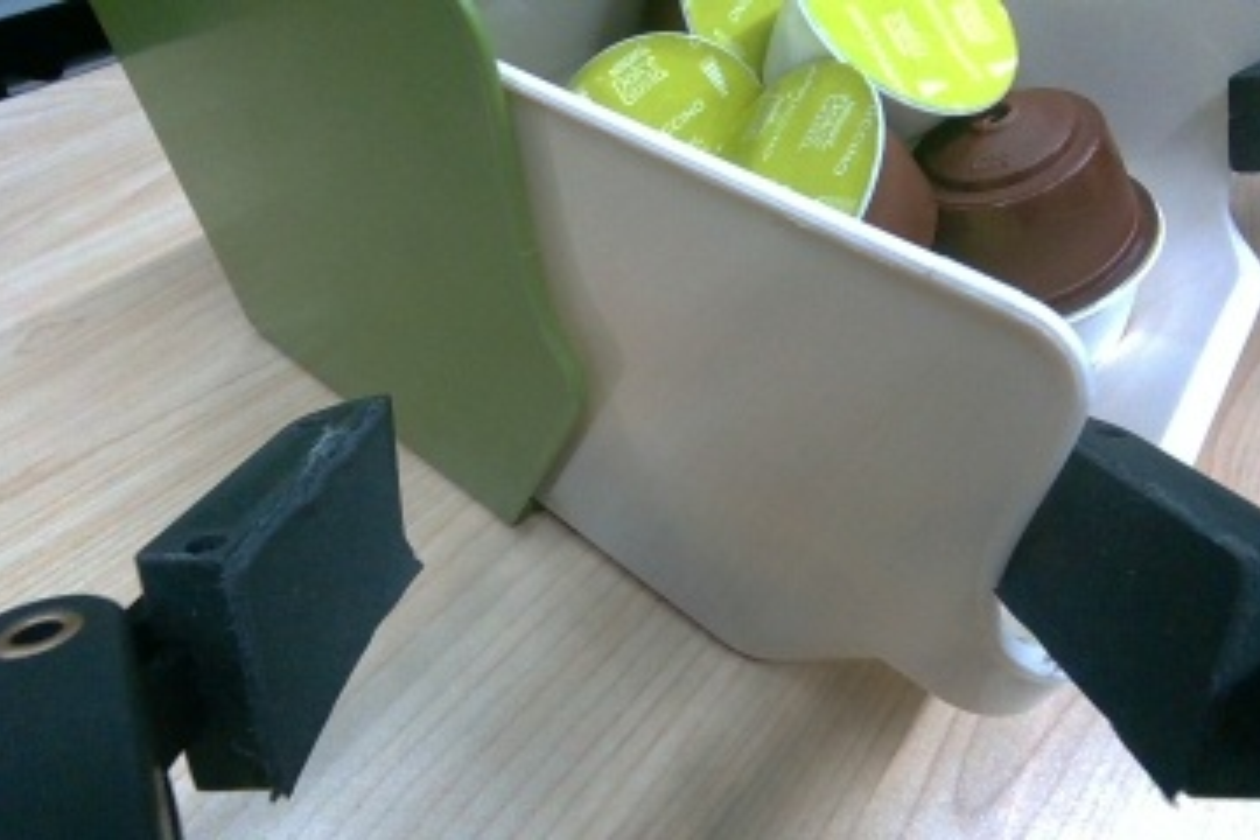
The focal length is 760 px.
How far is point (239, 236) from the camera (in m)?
0.19
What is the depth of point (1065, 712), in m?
0.16
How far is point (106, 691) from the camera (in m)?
0.06
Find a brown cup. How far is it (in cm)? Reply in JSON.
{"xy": [1051, 222], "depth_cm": 14.1}
